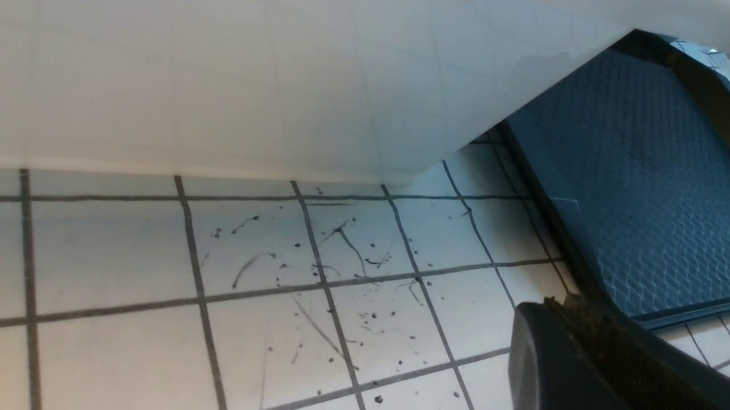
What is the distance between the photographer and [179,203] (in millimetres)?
186

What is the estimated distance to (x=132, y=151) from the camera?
0.554ft

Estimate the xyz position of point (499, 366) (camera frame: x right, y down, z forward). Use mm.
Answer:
(56, 66, 219)

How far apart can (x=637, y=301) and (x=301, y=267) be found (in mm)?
206

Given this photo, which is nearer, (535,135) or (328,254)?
(328,254)

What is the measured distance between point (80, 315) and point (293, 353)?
0.07 metres

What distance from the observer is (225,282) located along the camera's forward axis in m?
0.18

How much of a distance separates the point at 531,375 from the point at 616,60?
494 millimetres

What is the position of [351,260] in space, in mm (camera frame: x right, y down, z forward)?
(-6, 20, 211)

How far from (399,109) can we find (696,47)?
0.72 meters

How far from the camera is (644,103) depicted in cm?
47.9

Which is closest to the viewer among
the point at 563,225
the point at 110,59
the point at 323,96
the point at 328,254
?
the point at 110,59

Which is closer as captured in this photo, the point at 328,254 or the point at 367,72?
the point at 367,72

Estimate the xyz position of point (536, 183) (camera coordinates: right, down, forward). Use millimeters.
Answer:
(84, -14, 255)

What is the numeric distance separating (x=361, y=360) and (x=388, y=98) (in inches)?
3.71

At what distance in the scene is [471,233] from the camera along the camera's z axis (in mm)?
258

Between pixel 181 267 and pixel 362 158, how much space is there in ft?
0.26

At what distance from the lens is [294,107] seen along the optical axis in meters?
0.16

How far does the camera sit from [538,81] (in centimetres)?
18.7

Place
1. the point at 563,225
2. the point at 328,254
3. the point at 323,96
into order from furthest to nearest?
the point at 563,225 → the point at 328,254 → the point at 323,96

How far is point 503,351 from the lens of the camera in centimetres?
22.5

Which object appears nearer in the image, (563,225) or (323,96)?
(323,96)

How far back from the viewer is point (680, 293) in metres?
0.33
